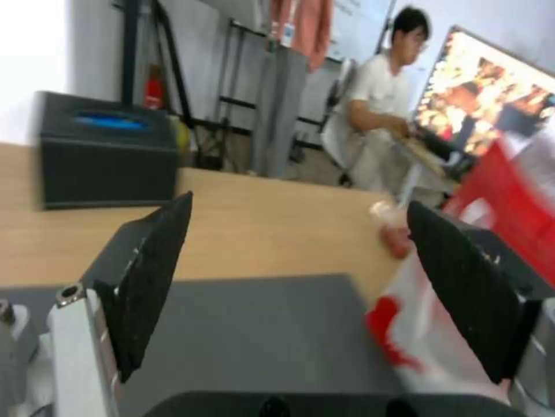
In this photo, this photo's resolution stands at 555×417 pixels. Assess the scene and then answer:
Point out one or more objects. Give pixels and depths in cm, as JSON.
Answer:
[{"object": "black tissue box", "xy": [107, 150], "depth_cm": 43.8}]

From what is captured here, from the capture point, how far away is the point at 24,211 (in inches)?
17.61

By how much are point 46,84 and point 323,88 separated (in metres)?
2.952

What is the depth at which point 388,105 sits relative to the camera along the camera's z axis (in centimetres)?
203.1

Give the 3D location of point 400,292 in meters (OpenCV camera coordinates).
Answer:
(0.186, 0.089, 0.414)

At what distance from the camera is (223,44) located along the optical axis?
2604 mm

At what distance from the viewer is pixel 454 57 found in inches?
49.90

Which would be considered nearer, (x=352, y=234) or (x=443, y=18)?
(x=352, y=234)

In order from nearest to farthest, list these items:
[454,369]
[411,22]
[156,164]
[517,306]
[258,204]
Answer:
[517,306], [454,369], [156,164], [258,204], [411,22]

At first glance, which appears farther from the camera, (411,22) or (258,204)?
(411,22)

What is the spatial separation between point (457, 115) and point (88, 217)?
1.492m

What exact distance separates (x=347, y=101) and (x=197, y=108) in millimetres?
1481

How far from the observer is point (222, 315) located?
422mm

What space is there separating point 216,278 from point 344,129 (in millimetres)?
1846

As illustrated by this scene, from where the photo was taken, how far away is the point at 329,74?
308.6 centimetres

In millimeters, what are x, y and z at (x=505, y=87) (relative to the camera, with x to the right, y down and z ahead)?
(1028, -412, 1229)

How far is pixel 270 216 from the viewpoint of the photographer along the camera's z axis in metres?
0.648

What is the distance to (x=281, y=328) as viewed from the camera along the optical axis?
0.438 meters
